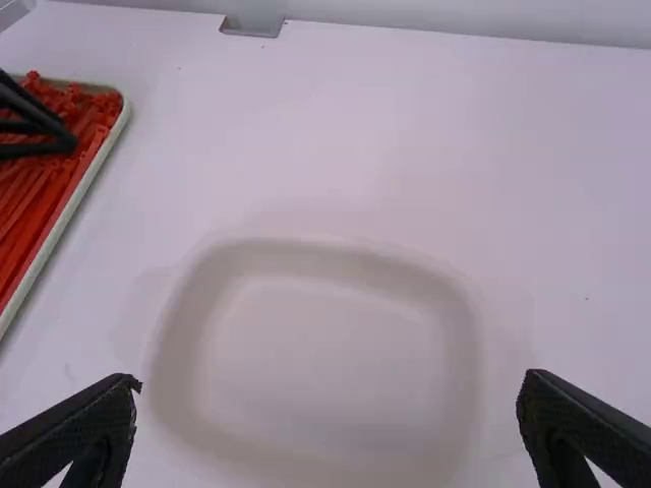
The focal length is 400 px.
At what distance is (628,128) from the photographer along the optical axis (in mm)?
330

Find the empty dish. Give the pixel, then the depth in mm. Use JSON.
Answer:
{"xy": [326, 347], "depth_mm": 260}

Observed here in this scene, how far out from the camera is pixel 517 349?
25.5 centimetres

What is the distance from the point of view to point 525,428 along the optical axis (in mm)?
92

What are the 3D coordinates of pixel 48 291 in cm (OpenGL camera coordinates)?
(-20.6, -3.2, -29.3)

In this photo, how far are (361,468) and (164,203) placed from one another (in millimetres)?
241

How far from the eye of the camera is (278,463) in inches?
8.91

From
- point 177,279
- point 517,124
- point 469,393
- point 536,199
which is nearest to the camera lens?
point 469,393

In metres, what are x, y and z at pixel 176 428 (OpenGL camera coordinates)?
(-0.083, -0.099, -0.218)

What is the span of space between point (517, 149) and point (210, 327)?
27.7 centimetres

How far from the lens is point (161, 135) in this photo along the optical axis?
14.00 inches

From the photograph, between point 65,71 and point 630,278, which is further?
point 65,71

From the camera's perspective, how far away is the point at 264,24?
0.433 m

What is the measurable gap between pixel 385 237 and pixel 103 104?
0.281 meters

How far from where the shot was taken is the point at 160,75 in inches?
15.42

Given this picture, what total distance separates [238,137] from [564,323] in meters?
0.290

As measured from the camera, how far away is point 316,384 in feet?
0.820

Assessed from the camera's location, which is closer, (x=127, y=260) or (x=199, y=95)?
(x=127, y=260)
